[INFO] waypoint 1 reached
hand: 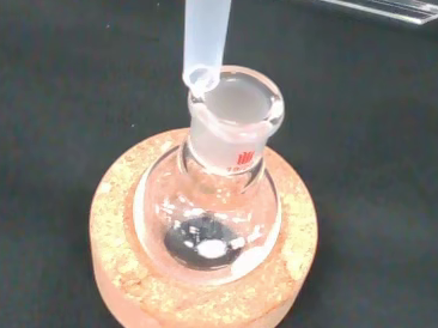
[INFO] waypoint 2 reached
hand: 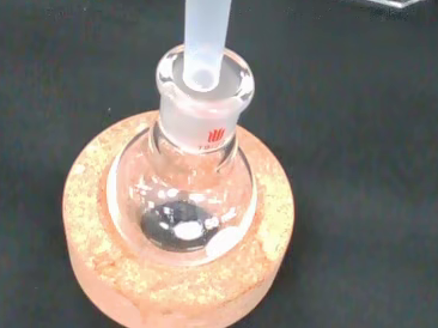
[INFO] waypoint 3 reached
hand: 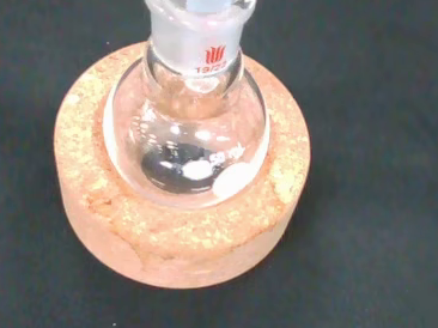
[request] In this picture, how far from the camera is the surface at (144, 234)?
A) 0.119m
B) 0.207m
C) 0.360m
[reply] B
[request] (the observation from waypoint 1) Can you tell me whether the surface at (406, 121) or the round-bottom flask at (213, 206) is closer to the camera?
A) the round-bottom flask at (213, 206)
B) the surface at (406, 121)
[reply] A
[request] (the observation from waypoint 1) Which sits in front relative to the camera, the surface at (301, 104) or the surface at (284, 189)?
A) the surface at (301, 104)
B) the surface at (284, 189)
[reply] B
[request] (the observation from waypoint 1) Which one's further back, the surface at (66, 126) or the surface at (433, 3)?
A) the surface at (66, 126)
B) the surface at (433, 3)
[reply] B
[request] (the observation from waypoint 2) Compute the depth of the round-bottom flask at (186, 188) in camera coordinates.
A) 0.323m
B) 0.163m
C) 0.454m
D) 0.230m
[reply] D
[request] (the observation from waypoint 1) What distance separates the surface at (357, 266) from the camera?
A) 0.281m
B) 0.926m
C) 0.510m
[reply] A
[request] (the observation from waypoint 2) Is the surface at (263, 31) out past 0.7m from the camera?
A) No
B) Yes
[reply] A
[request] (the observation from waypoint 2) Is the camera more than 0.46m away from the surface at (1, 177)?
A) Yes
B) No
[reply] B
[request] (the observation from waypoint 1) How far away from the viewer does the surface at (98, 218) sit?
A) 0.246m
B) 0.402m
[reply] A
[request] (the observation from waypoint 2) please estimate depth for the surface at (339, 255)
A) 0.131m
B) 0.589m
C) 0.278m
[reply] C
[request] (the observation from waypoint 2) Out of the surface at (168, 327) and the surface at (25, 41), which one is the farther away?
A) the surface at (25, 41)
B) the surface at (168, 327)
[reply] A
